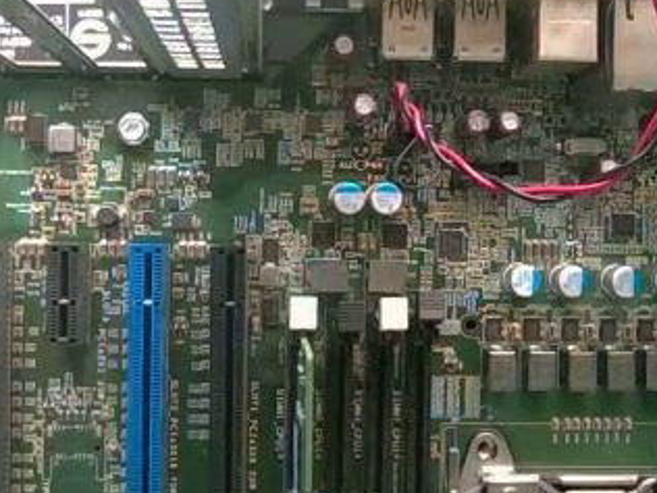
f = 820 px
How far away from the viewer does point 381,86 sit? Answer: 216 millimetres.
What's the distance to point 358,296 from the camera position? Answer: 216 millimetres.
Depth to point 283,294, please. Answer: 217 millimetres.
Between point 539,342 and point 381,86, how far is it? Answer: 80 millimetres.
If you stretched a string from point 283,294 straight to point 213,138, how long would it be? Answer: 45 millimetres.
